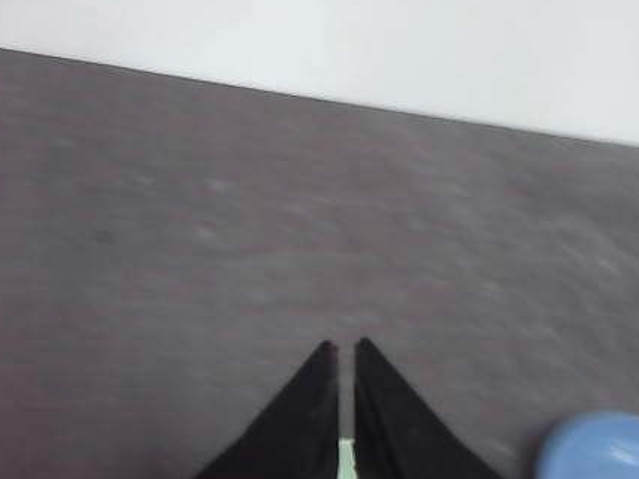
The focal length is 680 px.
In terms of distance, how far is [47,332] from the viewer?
449 millimetres

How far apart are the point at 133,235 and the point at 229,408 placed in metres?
0.173

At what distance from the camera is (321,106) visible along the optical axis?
0.806 meters

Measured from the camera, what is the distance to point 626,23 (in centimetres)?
84.2

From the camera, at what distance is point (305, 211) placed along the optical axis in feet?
2.071

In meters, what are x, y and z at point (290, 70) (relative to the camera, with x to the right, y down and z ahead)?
(-0.034, -0.198, 0.784)

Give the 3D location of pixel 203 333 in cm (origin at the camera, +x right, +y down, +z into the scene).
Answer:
(-8.1, 6.6, 48.4)

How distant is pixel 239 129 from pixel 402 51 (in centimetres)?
23.2

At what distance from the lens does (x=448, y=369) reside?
0.527 metres

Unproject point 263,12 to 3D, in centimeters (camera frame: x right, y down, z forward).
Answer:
(-6.1, -24.9, 73.2)

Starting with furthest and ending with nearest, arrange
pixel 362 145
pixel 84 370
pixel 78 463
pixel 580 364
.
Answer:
pixel 362 145 > pixel 580 364 > pixel 84 370 > pixel 78 463

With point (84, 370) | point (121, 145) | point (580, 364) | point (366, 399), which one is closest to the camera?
point (366, 399)

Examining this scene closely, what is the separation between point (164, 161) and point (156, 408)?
0.268 m

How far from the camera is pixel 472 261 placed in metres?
0.645

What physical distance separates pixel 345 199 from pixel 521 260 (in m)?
0.186

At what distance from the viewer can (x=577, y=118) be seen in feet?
3.031

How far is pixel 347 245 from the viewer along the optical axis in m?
0.609

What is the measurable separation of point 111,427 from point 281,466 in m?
0.358

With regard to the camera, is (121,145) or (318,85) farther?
(318,85)

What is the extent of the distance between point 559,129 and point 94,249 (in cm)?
66.7

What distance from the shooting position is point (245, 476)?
8.1cm

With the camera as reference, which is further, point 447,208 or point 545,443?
point 447,208

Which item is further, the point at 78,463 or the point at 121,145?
the point at 121,145
